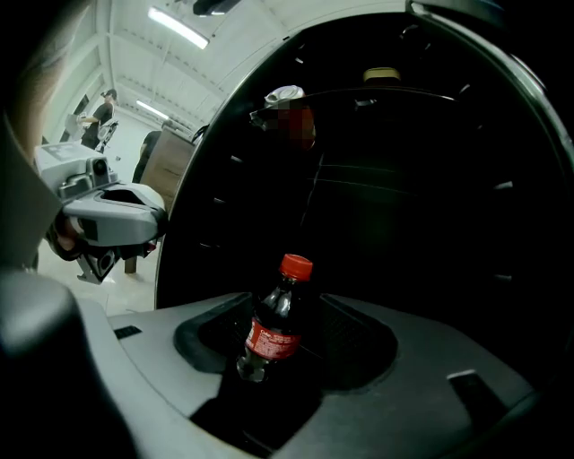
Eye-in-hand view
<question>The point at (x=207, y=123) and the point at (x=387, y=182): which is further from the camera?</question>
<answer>Of the two, the point at (x=207, y=123) and the point at (x=387, y=182), the farther is the point at (x=207, y=123).</answer>
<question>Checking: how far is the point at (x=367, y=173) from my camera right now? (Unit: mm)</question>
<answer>The picture puts the point at (x=367, y=173) at a depth of 314 millimetres.</answer>
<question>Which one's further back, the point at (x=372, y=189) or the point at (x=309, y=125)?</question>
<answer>Of the point at (x=372, y=189) and the point at (x=309, y=125), the more remote from the camera is the point at (x=372, y=189).</answer>
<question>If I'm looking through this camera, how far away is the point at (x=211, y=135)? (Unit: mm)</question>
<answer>The camera sees the point at (x=211, y=135) at a depth of 149 millimetres.</answer>
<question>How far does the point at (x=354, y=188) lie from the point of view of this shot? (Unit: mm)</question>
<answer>The camera is separated from the point at (x=354, y=188) by 328 millimetres.</answer>
